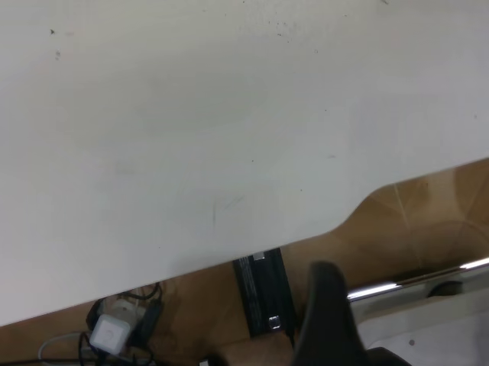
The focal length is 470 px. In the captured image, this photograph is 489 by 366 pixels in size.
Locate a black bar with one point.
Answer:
(264, 294)

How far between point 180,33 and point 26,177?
0.179 m

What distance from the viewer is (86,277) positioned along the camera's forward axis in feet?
1.275

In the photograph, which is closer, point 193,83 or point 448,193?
point 193,83

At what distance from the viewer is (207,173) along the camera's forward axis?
0.397 metres

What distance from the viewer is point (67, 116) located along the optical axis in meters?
0.400

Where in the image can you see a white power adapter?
(110, 332)

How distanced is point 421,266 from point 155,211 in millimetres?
961

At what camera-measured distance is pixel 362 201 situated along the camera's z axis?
15.74 inches

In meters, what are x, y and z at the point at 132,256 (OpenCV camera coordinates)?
(-0.098, 0.057, 0.390)

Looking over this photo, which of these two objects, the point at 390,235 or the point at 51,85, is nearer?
the point at 51,85

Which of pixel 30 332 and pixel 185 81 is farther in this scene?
pixel 30 332

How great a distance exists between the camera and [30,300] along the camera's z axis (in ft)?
1.270

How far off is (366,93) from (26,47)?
0.963 ft

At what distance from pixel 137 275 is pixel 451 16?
349 millimetres

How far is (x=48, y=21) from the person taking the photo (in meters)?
0.407

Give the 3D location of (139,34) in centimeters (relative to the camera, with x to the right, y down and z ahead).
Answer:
(-9.5, -13.4, 40.7)

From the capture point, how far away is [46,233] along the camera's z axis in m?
0.392

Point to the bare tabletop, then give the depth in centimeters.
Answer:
(190, 137), 39.9 centimeters

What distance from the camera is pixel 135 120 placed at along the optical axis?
0.400 metres
